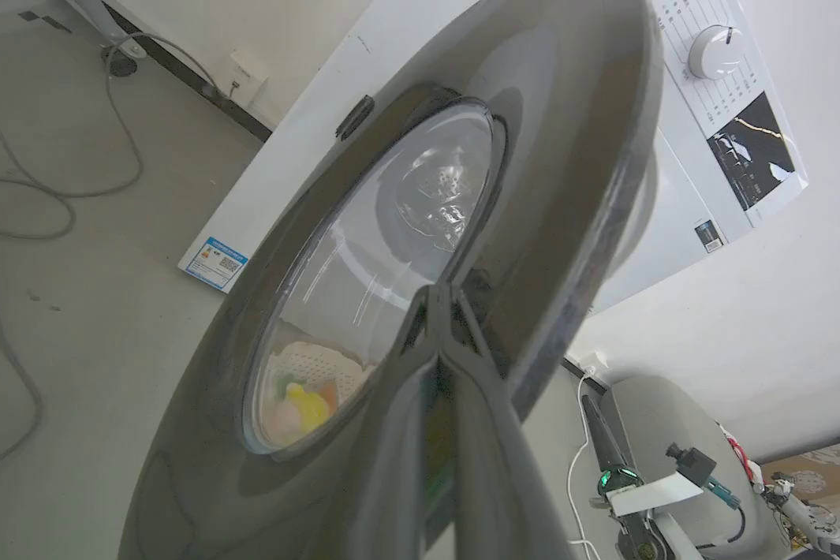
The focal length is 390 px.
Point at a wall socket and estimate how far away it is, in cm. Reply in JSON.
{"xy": [240, 77], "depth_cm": 96.4}
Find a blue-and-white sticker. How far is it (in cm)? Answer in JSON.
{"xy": [216, 263], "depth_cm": 67.6}
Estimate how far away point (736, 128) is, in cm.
50.7
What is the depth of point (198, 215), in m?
0.75
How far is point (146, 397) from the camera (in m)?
0.55
